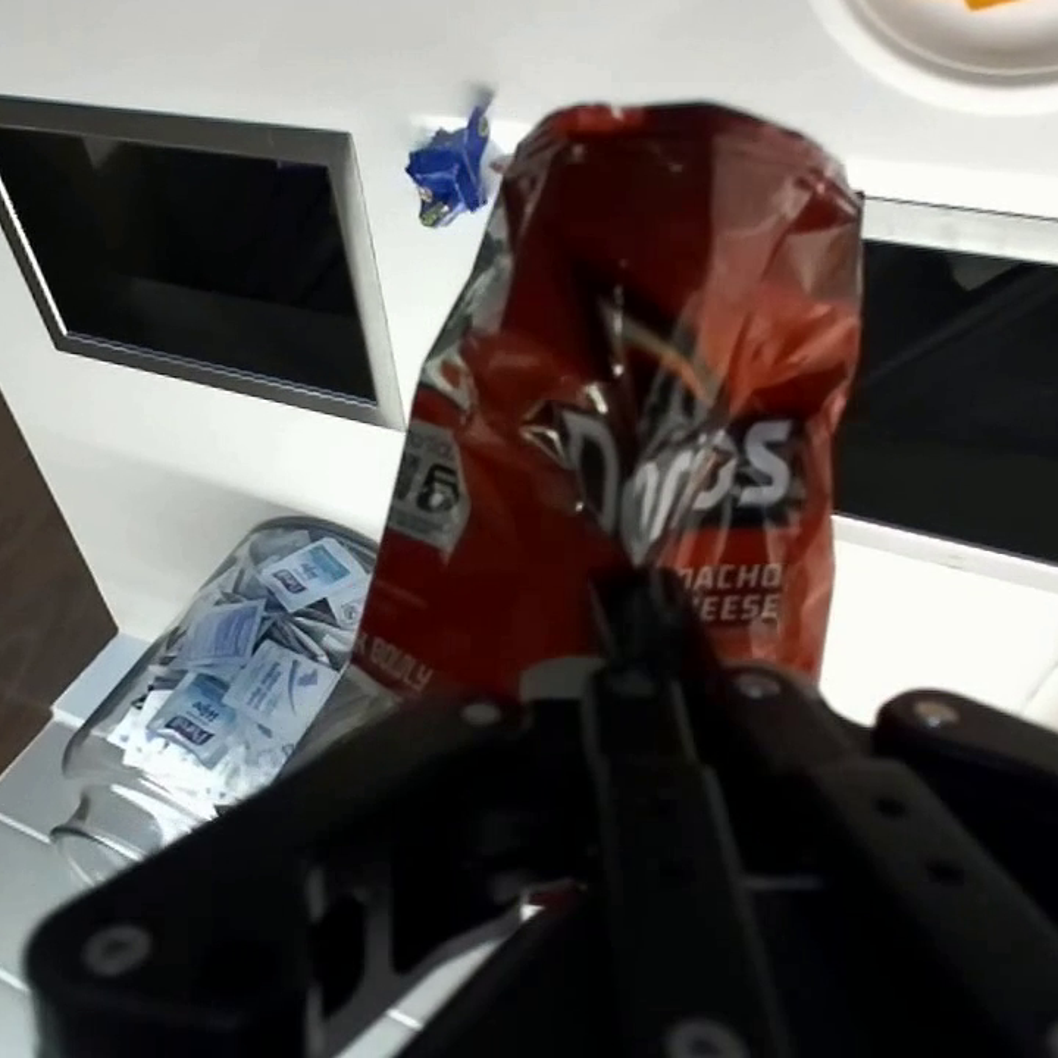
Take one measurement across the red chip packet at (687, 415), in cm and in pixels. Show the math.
Actual size ≈ 6.7 cm
Edges: (417, 386), (833, 432)
Size in the image = √((833 - 417)² + (432 - 386)²) = 419 px
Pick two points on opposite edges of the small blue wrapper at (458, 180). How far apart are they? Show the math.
Actual size ≈ 3.7 cm
Edges: (443, 130), (468, 210)
Size in the image = √((468 - 443)² + (210 - 130)²) = 84 px
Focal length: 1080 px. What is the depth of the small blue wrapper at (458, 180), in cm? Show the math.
Depth = focal length × actual size / size in the image = 1080 × 3.7 / 84 = 47.6 cm
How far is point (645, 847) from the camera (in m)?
0.091
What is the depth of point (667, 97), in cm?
43.3
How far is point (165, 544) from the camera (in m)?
0.905
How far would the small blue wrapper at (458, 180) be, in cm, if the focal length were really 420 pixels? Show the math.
Depth = focal length × actual size / size in the image = 420 × 3.7 / 84 = 18.5 cm
